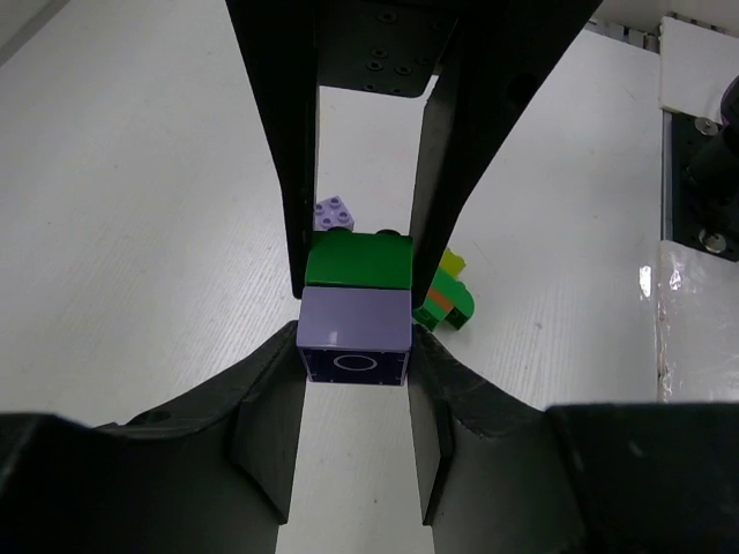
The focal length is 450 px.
Checking: how far is the purple brick located at (355,332) from my camera right now in inches? No need to be exact.
~5 inches
Checking: how far is pixel (628,126) from my camera right now in inches? No need to be exact.
~21 inches
Checking: how far is pixel (61,372) from my camera right now in inches? No need to be exact.
~13 inches
Checking: how far is pixel (163,204) from my camera right now in inches? No need to be exact.
~16 inches
